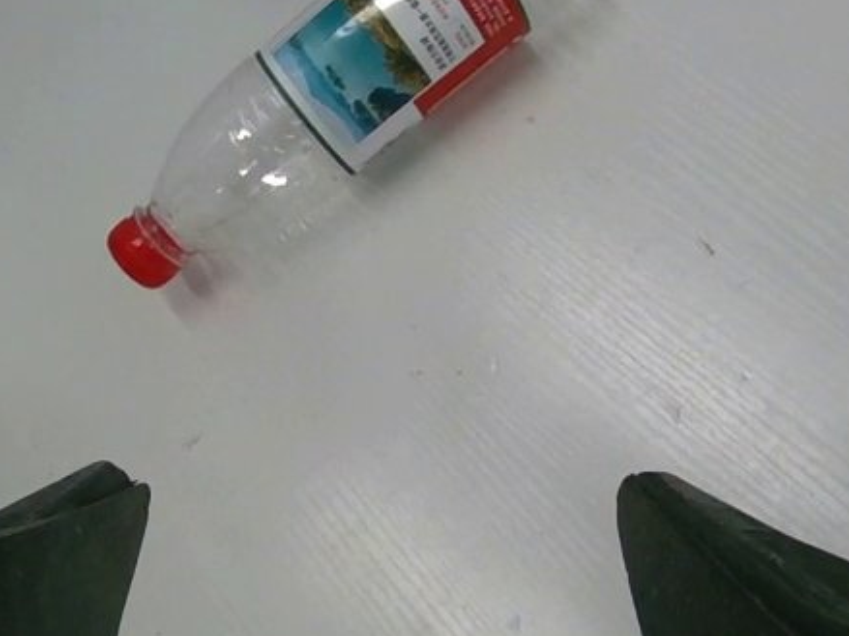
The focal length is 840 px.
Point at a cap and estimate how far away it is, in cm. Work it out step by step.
Position in the image: (144, 248)
Opposite edges: (121, 220), (169, 281)
Size in the image = √((169 - 121)² + (281 - 220)²) = 78 px
True size ≈ 3.2 cm
Distance from the camera = focal length · true size / size in the image = 840 · 3.2 / 78 = 34.5 cm
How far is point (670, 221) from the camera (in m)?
0.311
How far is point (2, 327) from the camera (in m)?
0.433
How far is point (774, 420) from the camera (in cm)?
28.3
